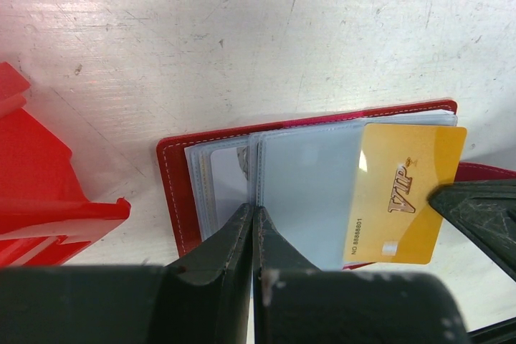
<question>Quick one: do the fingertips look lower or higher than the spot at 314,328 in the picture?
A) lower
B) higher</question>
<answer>B</answer>
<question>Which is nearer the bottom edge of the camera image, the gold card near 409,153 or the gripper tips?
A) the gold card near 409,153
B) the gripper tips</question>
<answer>B</answer>
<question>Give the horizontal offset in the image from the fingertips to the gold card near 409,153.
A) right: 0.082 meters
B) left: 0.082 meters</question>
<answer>A</answer>
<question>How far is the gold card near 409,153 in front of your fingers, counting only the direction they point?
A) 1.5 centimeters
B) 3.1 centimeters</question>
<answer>B</answer>
